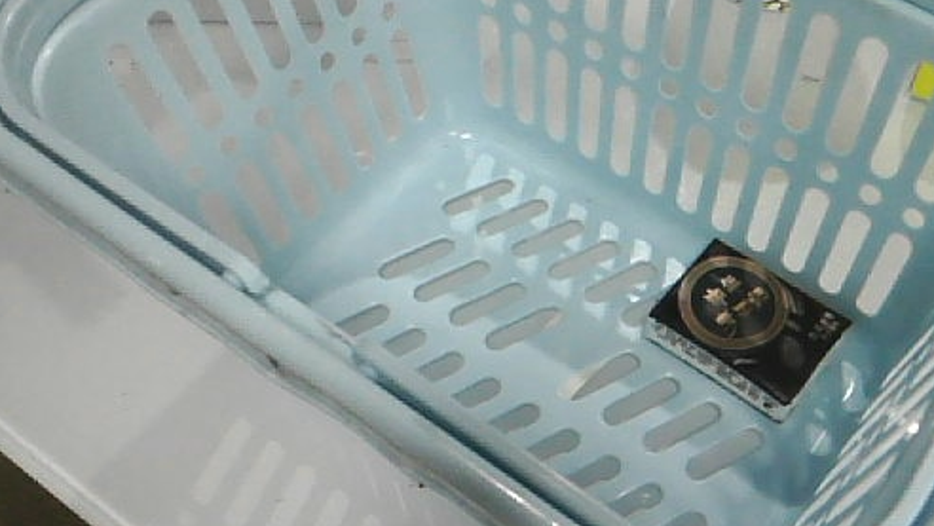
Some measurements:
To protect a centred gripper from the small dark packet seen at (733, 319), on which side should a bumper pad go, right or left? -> Right
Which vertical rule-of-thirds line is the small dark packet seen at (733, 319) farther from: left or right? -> Left
